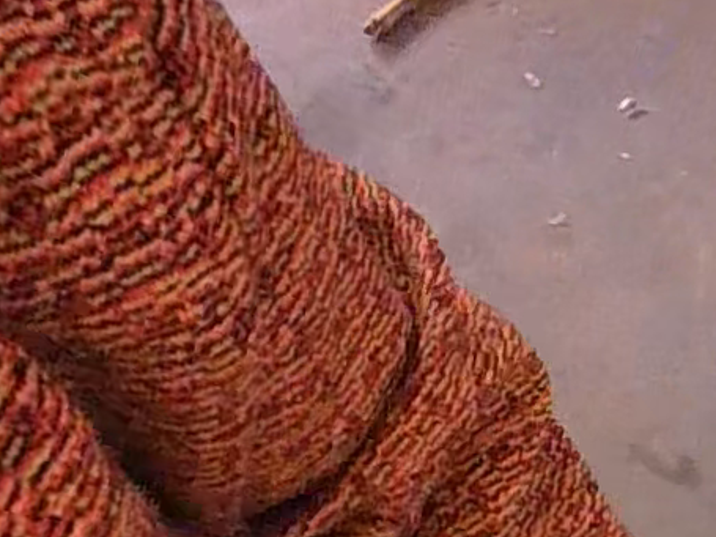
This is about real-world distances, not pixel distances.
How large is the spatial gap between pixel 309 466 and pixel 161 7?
13.5cm

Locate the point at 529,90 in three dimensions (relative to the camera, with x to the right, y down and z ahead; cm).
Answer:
(21.7, -22.4, 118.9)

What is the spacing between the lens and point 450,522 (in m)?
0.289

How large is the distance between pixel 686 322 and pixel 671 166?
0.687 feet

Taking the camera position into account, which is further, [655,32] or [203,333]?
[655,32]

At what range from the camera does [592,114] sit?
1171 millimetres

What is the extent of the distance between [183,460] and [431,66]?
1.054 metres

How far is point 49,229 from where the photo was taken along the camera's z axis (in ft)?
0.549

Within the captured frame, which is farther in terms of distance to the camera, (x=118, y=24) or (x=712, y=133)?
(x=712, y=133)

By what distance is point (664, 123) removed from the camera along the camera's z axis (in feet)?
3.791

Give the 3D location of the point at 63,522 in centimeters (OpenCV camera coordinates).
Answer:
(-4.7, 4.1, 16.1)

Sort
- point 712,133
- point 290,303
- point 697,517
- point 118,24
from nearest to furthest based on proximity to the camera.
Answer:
point 118,24 < point 290,303 < point 697,517 < point 712,133

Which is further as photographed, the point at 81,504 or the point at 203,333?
the point at 203,333

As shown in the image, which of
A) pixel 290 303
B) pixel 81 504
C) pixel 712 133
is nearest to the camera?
pixel 81 504

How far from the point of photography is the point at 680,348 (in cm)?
102.6

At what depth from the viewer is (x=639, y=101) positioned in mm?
1165

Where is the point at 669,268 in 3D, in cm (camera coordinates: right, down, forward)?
(36.3, -0.1, 106.8)

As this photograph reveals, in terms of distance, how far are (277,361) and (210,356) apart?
0.156 feet

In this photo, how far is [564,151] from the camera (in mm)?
1160

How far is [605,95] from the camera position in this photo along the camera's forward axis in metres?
1.176

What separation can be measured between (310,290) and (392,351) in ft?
0.138

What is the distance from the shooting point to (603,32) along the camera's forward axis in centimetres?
121.2

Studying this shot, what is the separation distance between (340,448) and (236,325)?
8.7cm
